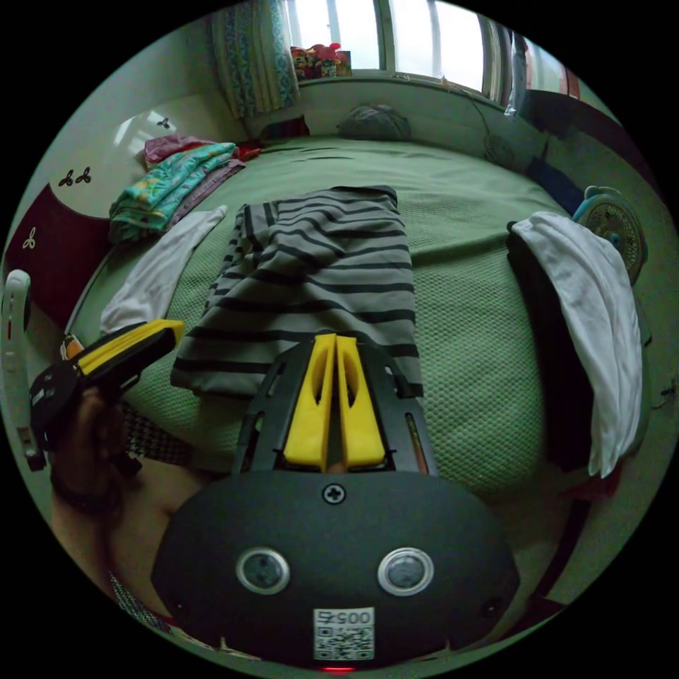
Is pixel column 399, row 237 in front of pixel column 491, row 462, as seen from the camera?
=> No.
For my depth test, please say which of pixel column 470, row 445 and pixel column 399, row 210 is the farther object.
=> Pixel column 399, row 210.
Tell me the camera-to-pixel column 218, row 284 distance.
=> 0.223 metres.
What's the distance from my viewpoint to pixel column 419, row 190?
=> 0.360 metres.
